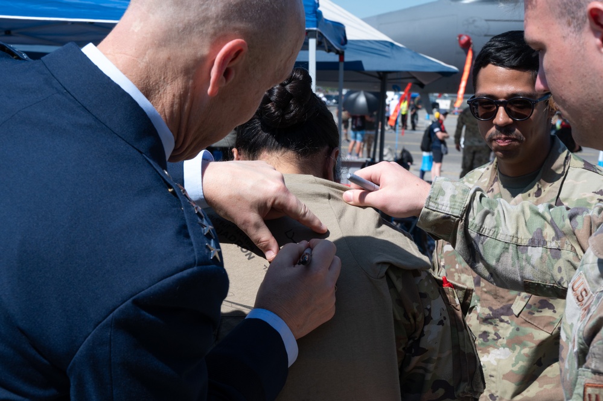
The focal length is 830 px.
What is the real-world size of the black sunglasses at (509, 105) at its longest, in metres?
Best guess, 0.16 metres.

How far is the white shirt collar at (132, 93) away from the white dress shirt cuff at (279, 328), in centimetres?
About 32 centimetres, straight-line.

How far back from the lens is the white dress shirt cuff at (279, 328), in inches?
38 inches or so.

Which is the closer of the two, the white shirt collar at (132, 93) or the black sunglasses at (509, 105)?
I'd say the white shirt collar.

